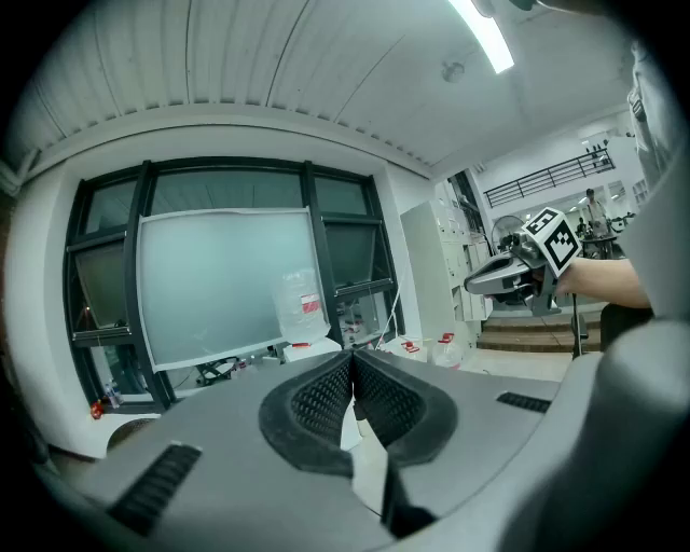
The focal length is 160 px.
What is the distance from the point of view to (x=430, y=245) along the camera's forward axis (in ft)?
4.951

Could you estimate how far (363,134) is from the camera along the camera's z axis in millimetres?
1563

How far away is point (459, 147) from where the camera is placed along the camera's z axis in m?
1.755

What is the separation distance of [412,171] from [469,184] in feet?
15.807

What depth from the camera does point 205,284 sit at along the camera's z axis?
104.9cm

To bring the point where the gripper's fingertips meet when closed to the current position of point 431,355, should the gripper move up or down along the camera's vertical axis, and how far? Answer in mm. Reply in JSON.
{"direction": "down", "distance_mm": 748}

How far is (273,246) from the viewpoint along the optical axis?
1.374m

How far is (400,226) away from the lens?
5.943 feet

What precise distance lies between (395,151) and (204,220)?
2.334 meters

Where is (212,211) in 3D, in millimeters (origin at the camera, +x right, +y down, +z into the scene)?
(-1124, -524, 1105)

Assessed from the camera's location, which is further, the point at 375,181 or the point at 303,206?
the point at 375,181

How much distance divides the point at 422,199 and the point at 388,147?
88.0 centimetres

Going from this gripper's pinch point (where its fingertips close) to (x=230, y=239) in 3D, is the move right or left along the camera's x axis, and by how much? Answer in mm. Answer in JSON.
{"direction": "left", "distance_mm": 973}

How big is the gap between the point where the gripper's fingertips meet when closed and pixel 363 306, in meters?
2.131

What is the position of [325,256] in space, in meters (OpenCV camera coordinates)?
(-0.198, -0.168, 1.539)

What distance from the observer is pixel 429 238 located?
1511 mm

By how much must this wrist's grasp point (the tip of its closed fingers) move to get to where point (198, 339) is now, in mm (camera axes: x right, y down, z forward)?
(-1161, 462, 861)

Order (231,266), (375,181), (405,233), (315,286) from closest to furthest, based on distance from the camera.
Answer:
(315,286) → (231,266) → (405,233) → (375,181)

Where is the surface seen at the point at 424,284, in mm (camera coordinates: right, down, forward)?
(838, 112, 1639)

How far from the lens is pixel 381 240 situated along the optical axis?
1.996 metres

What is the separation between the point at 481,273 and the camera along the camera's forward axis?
232 mm

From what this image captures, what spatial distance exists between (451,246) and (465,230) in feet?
1.984

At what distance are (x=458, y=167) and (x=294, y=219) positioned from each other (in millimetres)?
2475

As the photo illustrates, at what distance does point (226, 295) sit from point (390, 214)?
1918 millimetres

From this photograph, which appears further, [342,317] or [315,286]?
[342,317]

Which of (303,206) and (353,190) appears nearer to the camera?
(303,206)

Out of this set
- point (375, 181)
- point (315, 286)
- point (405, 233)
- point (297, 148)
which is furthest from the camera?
point (375, 181)
